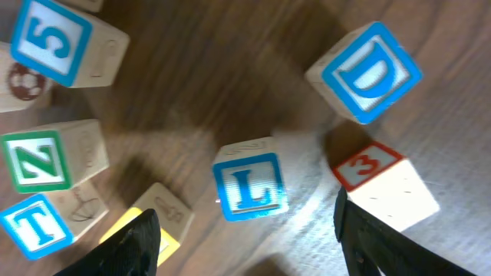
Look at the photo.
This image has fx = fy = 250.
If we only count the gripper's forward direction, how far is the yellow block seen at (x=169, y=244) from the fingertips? Approximately 1.8 centimetres.
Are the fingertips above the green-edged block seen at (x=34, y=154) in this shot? No.
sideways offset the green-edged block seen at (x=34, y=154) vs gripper It comes to 9.8 centimetres left.
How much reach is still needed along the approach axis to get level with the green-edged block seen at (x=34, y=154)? 2.9 centimetres forward.
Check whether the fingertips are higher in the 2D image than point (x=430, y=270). Yes.
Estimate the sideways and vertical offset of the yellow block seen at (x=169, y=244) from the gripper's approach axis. Move 3.6 centimetres left and 2.9 centimetres down.
